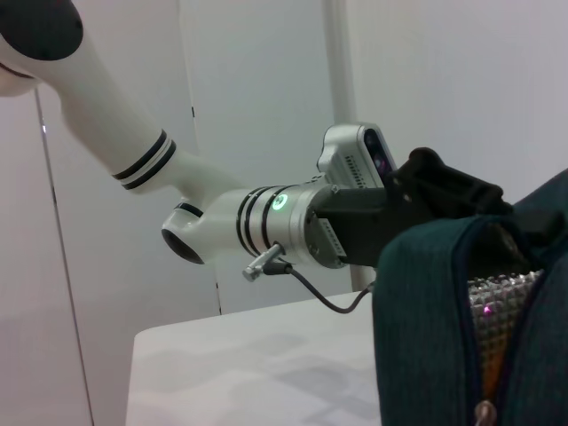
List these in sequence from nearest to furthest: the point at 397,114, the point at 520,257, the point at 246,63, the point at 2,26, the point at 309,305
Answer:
the point at 520,257
the point at 2,26
the point at 309,305
the point at 397,114
the point at 246,63

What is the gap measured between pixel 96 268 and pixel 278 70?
72.1 cm

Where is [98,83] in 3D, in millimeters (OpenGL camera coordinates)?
(-147, 101, -416)

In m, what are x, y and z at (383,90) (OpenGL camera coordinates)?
(0.207, 0.275, -1.188)

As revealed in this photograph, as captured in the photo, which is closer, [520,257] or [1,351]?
[520,257]

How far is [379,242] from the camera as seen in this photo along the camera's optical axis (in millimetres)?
323

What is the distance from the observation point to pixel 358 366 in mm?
524

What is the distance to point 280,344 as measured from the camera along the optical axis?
0.604 metres

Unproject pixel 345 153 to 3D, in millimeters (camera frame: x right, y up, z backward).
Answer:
(45, 49, -431)

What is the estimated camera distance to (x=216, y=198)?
47.2 centimetres

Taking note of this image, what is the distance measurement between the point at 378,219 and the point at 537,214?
8.8 centimetres

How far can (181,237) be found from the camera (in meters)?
0.485

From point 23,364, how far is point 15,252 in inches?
12.13

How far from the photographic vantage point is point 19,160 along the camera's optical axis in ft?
4.591

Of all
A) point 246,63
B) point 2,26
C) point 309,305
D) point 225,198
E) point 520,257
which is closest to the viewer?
point 520,257

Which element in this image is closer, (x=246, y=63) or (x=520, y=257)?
(x=520, y=257)

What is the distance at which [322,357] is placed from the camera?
1.829 feet

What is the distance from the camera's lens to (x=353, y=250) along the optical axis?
0.347 m

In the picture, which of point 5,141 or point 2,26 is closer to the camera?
point 2,26

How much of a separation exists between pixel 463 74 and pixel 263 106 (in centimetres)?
65.2

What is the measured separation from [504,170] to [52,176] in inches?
44.16

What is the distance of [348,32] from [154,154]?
1.027m

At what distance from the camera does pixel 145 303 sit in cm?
149.6
